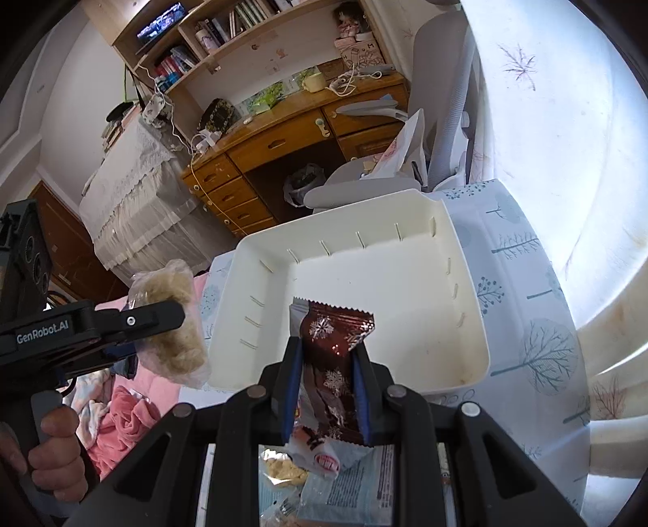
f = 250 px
Q: Depth estimate for the surface at column 270, row 429, please. I need it in m.
A: 0.066
Q: The surface at column 450, row 178 is how far from the camera? I need it in m.
A: 0.464
Q: Need depth of the dark red snowflake-printed foil wrapper at pixel column 334, row 337 from the camera. I need it in m.
A: 0.112
Q: checking depth order, the surface at column 167, row 256 or the surface at column 244, row 163 nearer the camera?
A: surface at column 244, row 163
Q: Figure out whether the surface at column 389, row 153 or the surface at column 137, row 226 is nearer the camera.
A: surface at column 389, row 153
Q: Say the depth of the surface at column 418, row 202. I need it in m.
A: 0.309
Q: Based on this photo, what's the distance between the surface at column 389, row 153 and the surface at column 418, row 202? I need it in m.
A: 0.410
